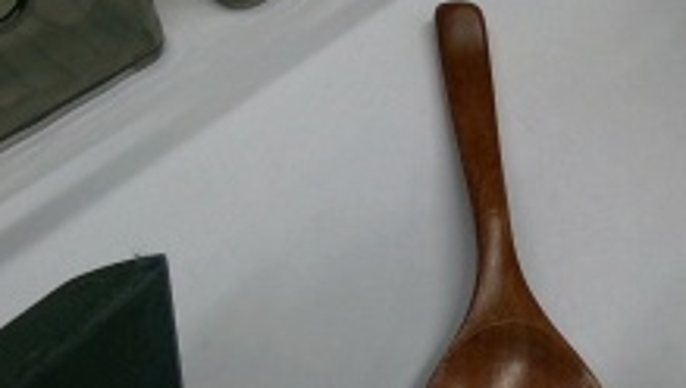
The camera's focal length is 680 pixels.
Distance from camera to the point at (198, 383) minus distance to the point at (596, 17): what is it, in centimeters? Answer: I'd say -7.4 cm.
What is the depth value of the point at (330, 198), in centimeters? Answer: Somewhere near 17.9 cm.
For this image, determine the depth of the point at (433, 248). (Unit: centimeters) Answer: It's about 16.7 cm away.
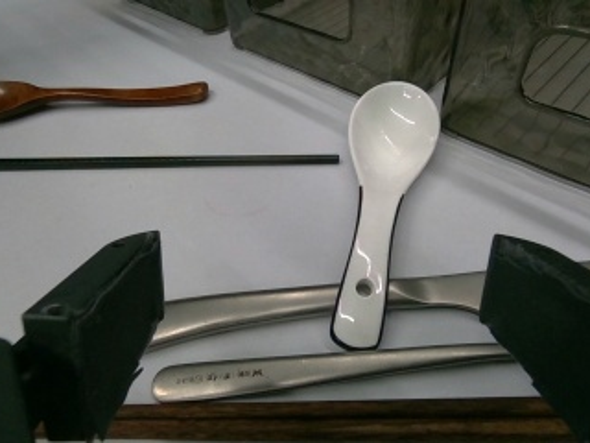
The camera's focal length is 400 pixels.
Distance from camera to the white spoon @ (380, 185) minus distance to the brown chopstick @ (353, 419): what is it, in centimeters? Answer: I'd say 5.2 cm.
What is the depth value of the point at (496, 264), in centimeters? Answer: Somewhere near 8.7 cm.
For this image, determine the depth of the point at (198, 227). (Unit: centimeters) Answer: It's about 18.0 cm away.
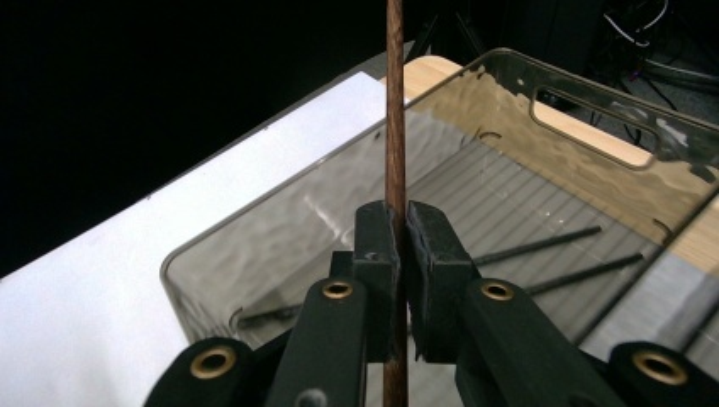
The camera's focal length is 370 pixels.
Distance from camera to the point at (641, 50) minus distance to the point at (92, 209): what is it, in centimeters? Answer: I'd say 50.3 cm.
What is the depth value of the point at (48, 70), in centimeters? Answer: Somewhere near 55.4 cm.
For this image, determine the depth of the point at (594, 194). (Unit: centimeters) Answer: It's about 25.4 cm away.
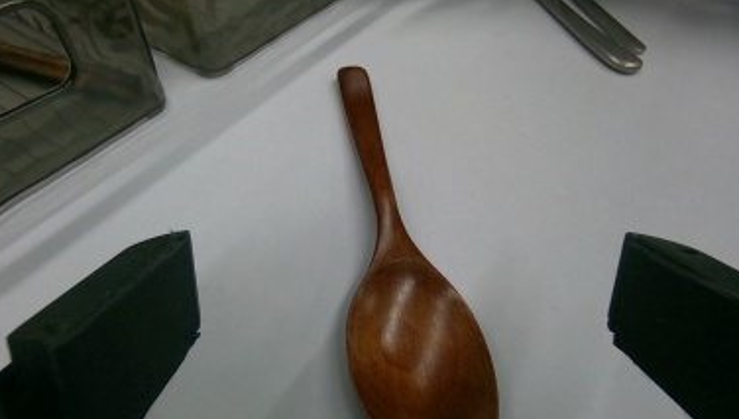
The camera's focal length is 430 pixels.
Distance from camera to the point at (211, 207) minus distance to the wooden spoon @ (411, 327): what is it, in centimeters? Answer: I'd say 3.7 cm.
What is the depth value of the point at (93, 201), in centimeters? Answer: Somewhere near 16.4 cm.
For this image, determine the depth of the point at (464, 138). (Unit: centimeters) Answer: It's about 20.3 cm away.
